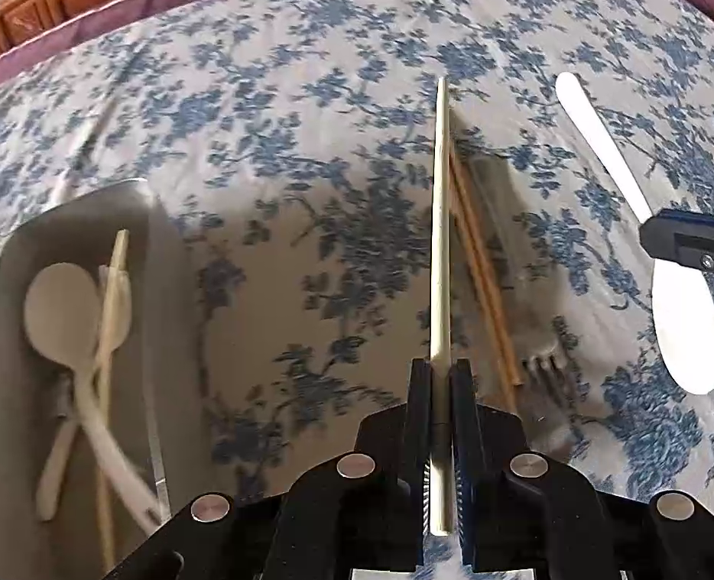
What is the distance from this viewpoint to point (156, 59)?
429 mm

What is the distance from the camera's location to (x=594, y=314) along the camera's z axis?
0.215m

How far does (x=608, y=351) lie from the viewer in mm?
203

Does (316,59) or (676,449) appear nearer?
(676,449)

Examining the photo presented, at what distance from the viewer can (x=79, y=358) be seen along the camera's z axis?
8.96 inches

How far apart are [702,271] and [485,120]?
0.204 metres

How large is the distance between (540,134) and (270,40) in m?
0.279

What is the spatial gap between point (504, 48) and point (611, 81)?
9.7 centimetres

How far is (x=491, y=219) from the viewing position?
10.04 inches

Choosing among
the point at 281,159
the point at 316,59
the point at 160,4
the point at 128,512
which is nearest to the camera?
the point at 128,512

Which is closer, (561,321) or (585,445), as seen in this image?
(585,445)

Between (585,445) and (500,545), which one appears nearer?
(500,545)

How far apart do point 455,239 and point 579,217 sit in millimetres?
75

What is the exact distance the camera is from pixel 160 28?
47.9 cm

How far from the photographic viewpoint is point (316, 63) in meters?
0.369

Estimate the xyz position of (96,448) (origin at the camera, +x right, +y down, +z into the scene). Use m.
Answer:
(-0.125, 0.074, 0.188)

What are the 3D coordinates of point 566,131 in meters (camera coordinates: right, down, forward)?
(0.141, -0.109, 0.287)

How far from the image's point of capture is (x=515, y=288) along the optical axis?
230 mm

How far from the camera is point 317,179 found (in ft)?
0.951

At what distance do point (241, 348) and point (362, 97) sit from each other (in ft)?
0.685

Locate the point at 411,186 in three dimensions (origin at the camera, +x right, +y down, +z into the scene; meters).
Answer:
(0.032, -0.062, 0.277)

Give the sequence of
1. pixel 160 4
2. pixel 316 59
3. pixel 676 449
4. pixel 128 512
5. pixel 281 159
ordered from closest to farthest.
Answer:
pixel 676 449, pixel 128 512, pixel 281 159, pixel 316 59, pixel 160 4

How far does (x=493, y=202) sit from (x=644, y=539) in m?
0.228
